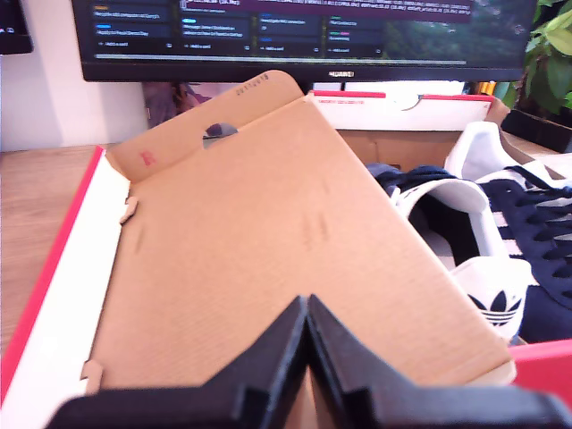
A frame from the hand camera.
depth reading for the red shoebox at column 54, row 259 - 25 cm.
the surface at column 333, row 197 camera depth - 24 cm.
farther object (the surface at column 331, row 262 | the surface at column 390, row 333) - The surface at column 331, row 262.
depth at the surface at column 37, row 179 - 43 cm.
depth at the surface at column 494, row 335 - 15 cm.
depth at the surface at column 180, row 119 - 40 cm.
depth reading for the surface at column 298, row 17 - 43 cm.
